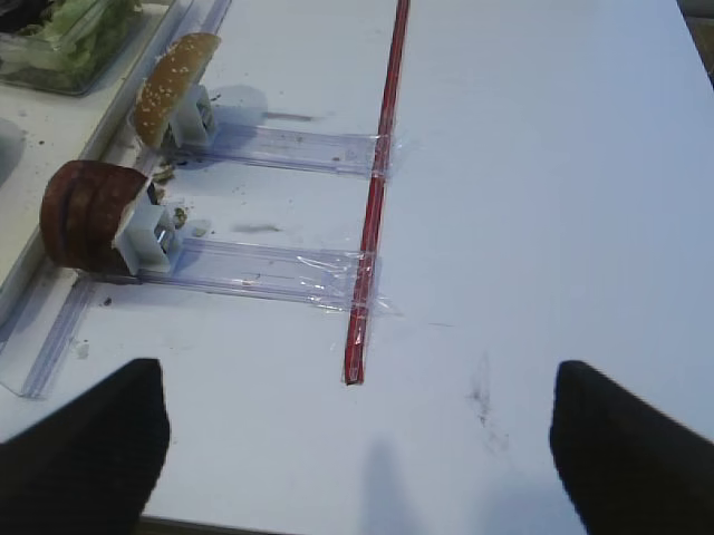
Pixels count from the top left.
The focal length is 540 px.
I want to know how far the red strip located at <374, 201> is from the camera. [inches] The range from the camera to the red strip located at <374, 201> is 14.7 in.
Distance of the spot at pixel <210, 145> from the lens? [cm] From where the picture was taken, the spot at pixel <210, 145> is about 39.3 cm away.
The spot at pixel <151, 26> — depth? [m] Seen from the camera, the spot at pixel <151, 26> lies at a depth of 0.477 m.
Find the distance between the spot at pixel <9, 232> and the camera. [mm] The camera sees the spot at pixel <9, 232> at a depth of 348 mm.
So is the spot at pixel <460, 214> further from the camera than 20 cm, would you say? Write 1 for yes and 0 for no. 1
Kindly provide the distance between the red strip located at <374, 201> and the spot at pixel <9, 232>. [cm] The actual distance between the red strip located at <374, 201> and the spot at pixel <9, 232> is close to 23.4 cm.
